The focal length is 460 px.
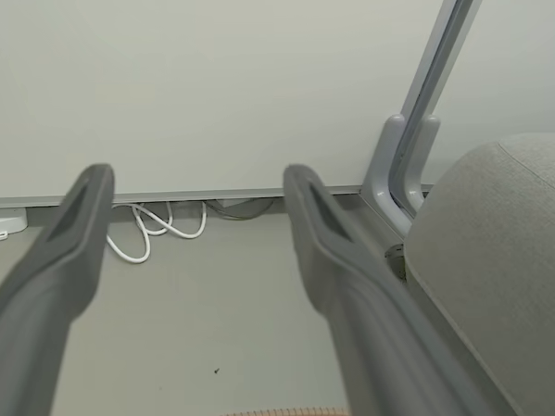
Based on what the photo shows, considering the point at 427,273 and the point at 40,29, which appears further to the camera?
the point at 427,273

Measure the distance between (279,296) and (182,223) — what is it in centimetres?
22.8

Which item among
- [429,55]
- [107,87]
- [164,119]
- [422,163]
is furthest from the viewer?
[422,163]

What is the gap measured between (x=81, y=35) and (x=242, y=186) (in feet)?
1.30

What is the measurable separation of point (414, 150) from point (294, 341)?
0.46 m

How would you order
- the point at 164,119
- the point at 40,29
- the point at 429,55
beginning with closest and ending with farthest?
1. the point at 40,29
2. the point at 164,119
3. the point at 429,55

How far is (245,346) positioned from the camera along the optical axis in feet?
2.23

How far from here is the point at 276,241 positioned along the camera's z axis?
2.893 ft

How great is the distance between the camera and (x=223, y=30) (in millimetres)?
645

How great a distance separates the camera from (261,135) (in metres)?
0.79

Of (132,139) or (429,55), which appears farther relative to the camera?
(429,55)

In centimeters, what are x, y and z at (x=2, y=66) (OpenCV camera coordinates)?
(-37.7, -19.3, 56.0)

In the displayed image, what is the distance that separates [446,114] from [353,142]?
19.6 cm

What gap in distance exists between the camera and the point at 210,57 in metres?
0.67

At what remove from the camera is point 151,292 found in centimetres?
71.5

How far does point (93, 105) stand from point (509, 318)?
0.61m

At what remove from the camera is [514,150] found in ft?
1.99

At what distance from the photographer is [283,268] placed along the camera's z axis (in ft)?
2.72

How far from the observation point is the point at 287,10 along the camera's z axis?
2.176 ft

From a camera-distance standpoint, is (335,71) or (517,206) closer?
(517,206)

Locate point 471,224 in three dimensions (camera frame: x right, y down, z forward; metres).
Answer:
(0.240, 0.018, 0.609)

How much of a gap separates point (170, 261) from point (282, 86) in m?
0.35

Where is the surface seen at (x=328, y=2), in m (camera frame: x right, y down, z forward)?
(0.081, -0.316, 0.678)
